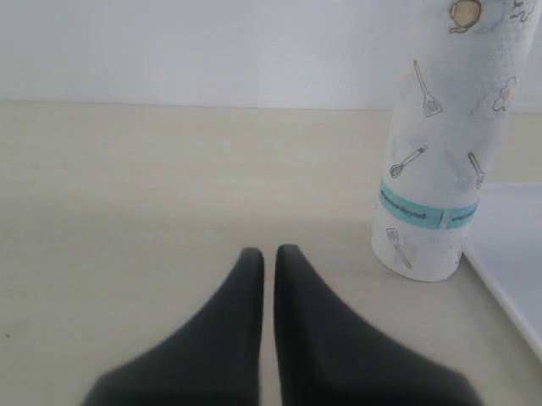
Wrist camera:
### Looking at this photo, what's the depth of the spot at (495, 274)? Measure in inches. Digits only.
14.3

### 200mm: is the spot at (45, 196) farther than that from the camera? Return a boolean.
True

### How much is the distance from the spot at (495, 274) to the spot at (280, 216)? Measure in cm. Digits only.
19.9

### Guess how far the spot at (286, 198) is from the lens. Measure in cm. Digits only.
45.3

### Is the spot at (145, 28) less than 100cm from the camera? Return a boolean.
True

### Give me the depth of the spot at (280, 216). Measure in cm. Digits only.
42.5

